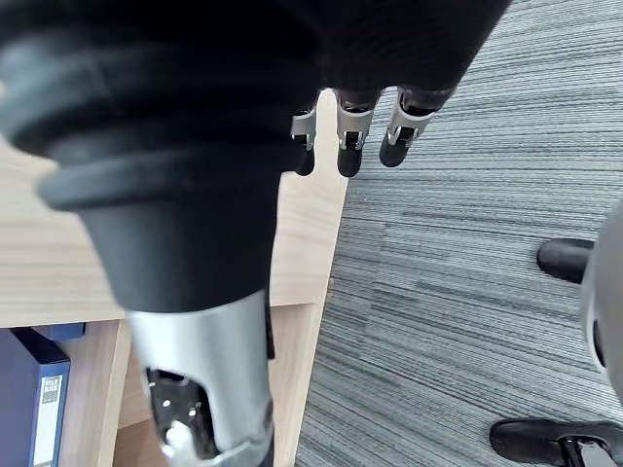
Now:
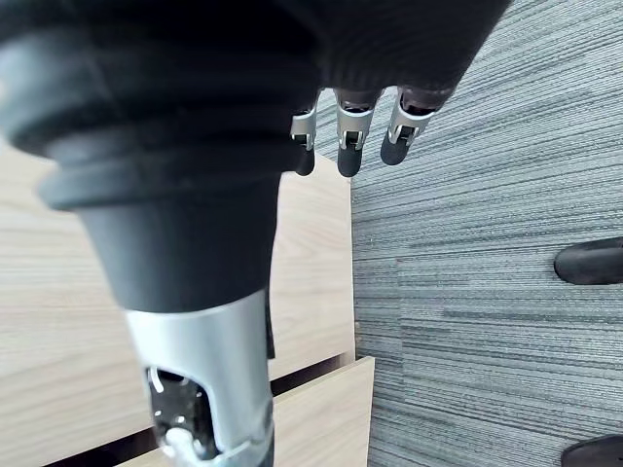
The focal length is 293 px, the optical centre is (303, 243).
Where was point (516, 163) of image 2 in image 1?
[526, 149]
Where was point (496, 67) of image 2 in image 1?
[532, 45]
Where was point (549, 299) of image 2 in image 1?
[520, 287]
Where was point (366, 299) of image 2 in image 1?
[346, 257]
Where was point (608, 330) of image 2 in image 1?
[567, 326]
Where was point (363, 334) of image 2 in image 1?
[335, 290]
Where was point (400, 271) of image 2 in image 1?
[386, 237]
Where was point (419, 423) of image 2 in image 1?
[368, 380]
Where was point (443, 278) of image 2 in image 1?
[425, 250]
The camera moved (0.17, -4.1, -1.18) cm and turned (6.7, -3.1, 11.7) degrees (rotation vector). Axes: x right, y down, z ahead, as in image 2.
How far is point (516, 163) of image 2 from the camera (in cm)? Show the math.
Match in image 1: (526, 149)
Lens distortion: small
Without the rotation = (526, 149) rotated by (-6.7, 3.1, -11.7) degrees = (522, 138)
Shift in y = 138 − 163 = -25 px
Pixels from centre = 138 − 243 = -105 px
Depth = (focal length × move down − pixels from centre × move ahead) / shift = (293 × (-4.1) − (-105) × (-1.18)) / (-25) = (-1201.3 − 123.9) / (-25) = -1325.2 / (-25) = 53.0 cm
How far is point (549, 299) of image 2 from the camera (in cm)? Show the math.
Match in image 1: (520, 287)
Lens distortion: small
Without the rotation = (520, 287) rotated by (-6.7, 3.1, -11.7) degrees = (558, 275)
Shift in y = 275 − 299 = -24 px
Pixels from centre = 275 − 243 = 32 px
Depth = (focal length × move down − pixels from centre × move ahead) / shift = (293 × (-4.1) − 32 × (-1.18)) / (-24) = (-1201.3 − (-37.76)) / (-24) = -1163.54 / (-24) = 48.5 cm
